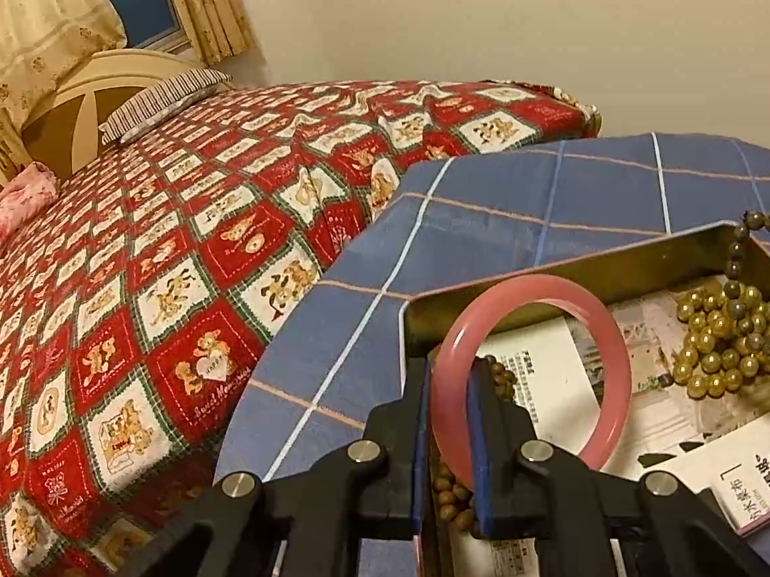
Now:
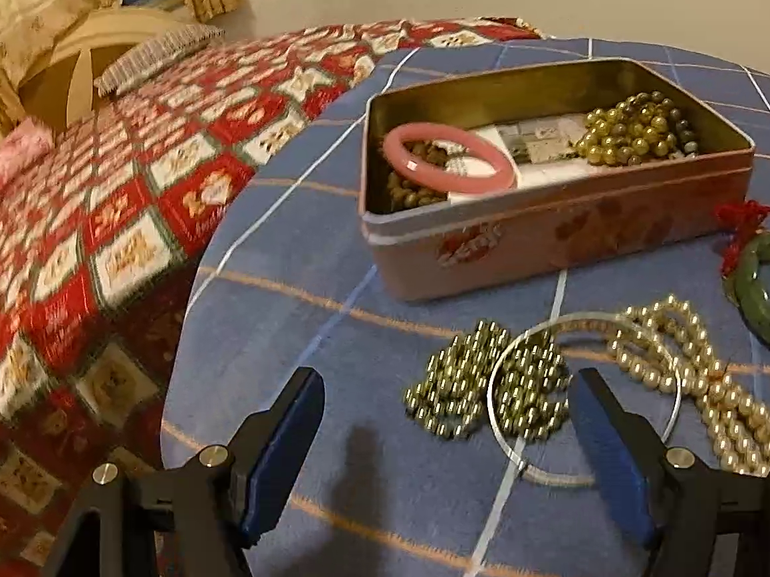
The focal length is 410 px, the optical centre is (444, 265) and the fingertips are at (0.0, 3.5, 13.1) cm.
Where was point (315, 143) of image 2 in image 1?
[329, 329]
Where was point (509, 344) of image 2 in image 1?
out of view
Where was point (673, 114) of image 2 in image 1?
out of view
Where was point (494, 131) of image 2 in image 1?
[568, 337]
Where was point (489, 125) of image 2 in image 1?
[559, 318]
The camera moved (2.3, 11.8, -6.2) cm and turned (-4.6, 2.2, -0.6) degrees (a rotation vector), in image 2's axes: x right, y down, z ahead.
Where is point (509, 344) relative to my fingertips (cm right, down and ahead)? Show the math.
Same point in image 1: out of view, so can't triangulate
Estimated depth ≈ 15.3 cm
Right of the camera = (x - centre x) * depth / focal length = (509 - 444) * 15.3 / 410 = 2.4 cm
Down from the camera = (y - centre y) * depth / focal length = (344 - 265) * 15.3 / 410 = 2.9 cm
From the fingertips = (right, down, depth) - fingertips = (2.4, 2.9, 15.3) - (0.0, 3.5, 13.1) = (2.4, -0.6, 2.2) cm
Between the fingers? no
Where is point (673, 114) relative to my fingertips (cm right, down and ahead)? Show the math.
Same point in image 1: out of view, so can't triangulate
Estimated depth ≈ 22.2 cm
Right of the camera ≈ 14.8 cm
Down from the camera ≈ -9.8 cm
From the fingertips = (right, down, depth) - fingertips = (14.8, -9.8, 22.2) - (0.0, 3.5, 13.1) = (14.8, -13.3, 9.1) cm
Between the fingers? no
